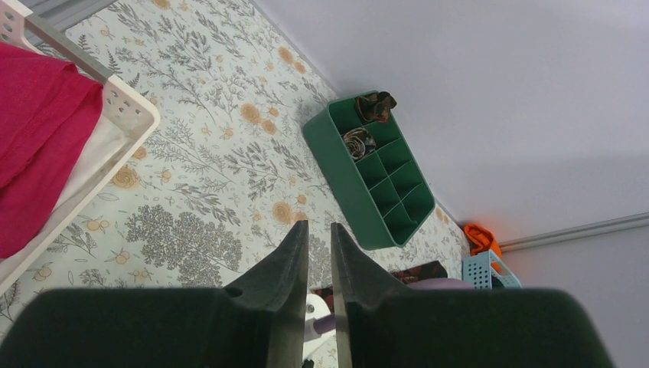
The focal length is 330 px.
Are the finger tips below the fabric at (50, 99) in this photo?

yes

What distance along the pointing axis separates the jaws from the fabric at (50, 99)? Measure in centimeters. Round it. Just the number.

19

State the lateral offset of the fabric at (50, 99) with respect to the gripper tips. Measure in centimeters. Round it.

left: 27

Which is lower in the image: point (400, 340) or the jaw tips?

point (400, 340)

